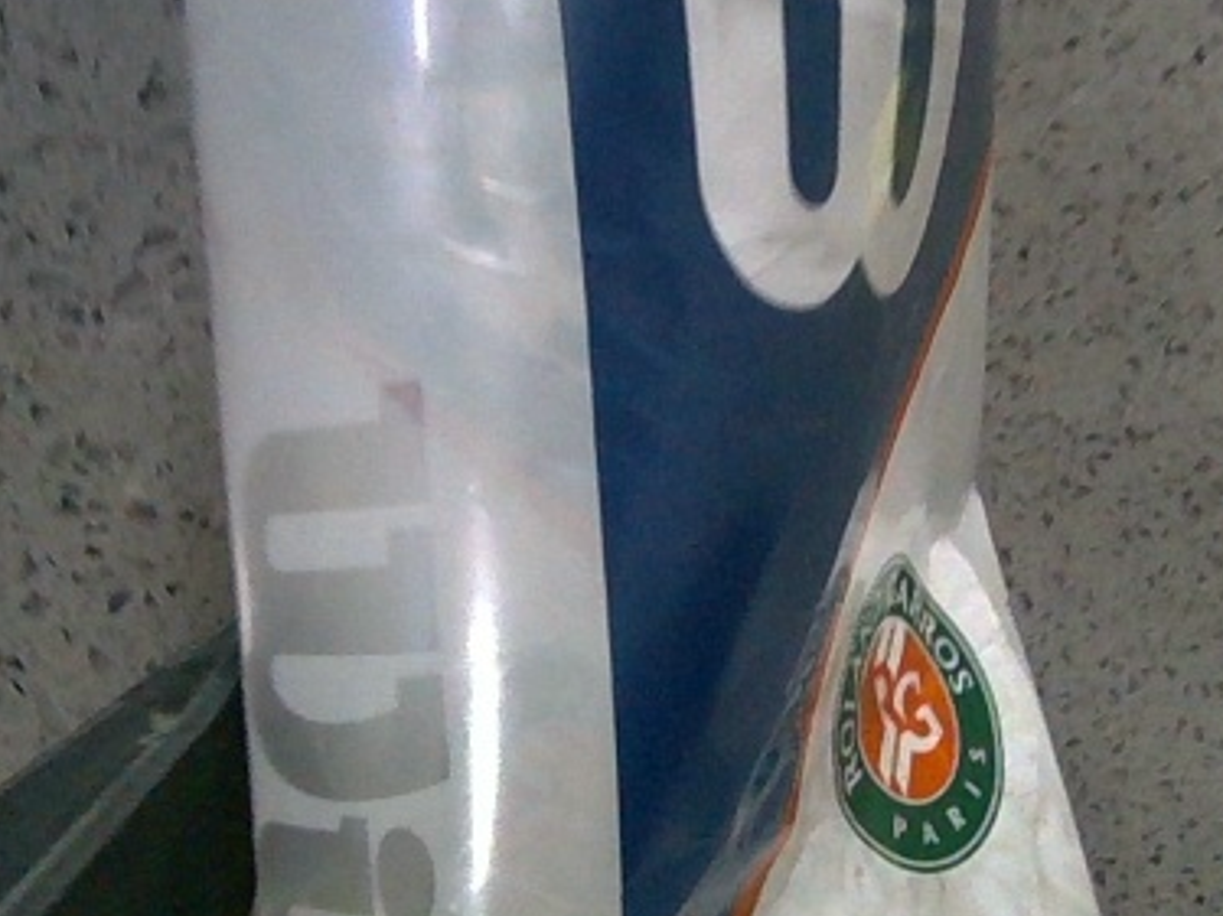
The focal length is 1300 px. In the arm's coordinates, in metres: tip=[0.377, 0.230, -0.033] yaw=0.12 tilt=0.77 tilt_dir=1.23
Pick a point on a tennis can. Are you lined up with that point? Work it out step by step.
Tennis can: pixel (637, 379)
Spot straight below the gripper: (574, 613)
Offset right in the image ~ -0.023 m, ignoring height (the point only appears right of the landing spot because of the viewpoint)
Offset up in the image ~ 0.017 m
Image right, in the arm's axes = (cos(yaw), sin(yaw)) = (cos(0.12), sin(0.12)) = (0.993, 0.120)
Image up, in the arm's axes = (-sin(yaw), cos(yaw)) = (-0.120, 0.993)
Move = offset right * image right + offset up * image up = -0.023 * (0.993, 0.120) + 0.017 * (-0.120, 0.993) = (-0.025, 0.014) m
New position = tip + move = (0.377, 0.230) + (-0.025, 0.014) = (0.352, 0.244) m
Distance to move = sqrt((-0.025)**2 + 0.014**2) = 0.029 m
Lined up (within 0.02 m)? 0.029 >= 0.02, so no
